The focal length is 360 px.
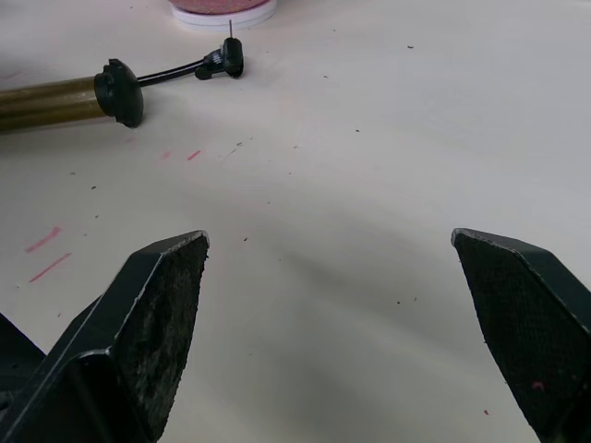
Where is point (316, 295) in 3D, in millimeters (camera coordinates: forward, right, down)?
(153, 9, 33)

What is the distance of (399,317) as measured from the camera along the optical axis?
135 millimetres

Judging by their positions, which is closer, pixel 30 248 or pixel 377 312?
pixel 377 312

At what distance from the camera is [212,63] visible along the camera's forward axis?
0.926 feet

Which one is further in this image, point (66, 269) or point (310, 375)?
point (66, 269)

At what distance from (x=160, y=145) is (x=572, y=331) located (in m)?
0.228

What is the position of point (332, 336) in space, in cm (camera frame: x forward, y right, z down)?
(13.6, 1.5, 4.4)

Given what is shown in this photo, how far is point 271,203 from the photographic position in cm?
19.4

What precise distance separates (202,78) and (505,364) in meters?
0.277

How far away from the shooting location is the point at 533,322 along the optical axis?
6.8 centimetres

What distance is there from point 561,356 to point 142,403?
0.073 metres

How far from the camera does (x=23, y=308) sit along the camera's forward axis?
163mm

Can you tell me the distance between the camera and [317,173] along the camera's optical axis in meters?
0.208

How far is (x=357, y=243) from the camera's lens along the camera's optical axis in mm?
172

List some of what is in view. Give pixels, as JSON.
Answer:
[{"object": "needle", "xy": [230, 28]}]

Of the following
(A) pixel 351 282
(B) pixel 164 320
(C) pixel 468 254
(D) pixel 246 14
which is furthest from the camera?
(D) pixel 246 14

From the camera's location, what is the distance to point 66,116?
0.249 meters

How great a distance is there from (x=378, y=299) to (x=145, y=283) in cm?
10.4
